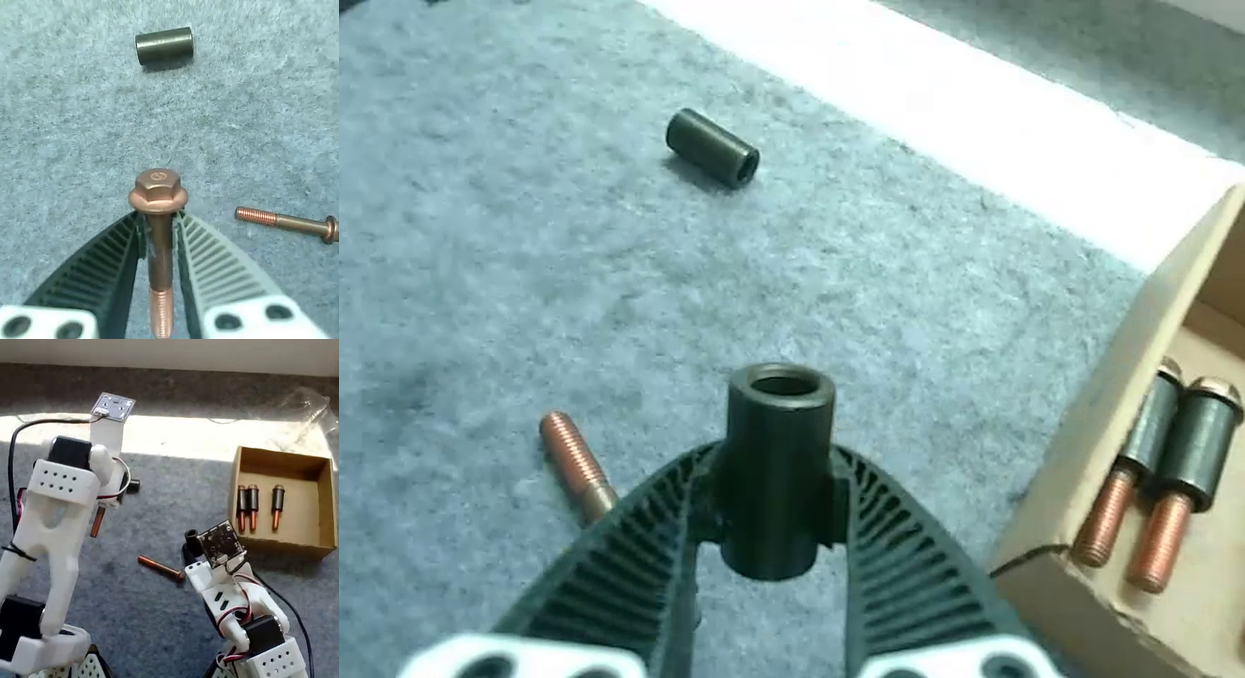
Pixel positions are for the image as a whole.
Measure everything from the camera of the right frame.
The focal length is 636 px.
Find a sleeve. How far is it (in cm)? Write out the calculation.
Position in the image: (778, 454)
Edges: (774, 363), (774, 581)
Span in pixels = 581 − 363 = 218 px
True span ≈ 3.9 cm
Distance = focal length × true span / span in pixels = 636 × 3.9 / 218 = 11.4 cm
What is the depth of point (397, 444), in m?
0.19
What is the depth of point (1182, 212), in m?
0.28
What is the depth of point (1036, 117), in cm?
30.1
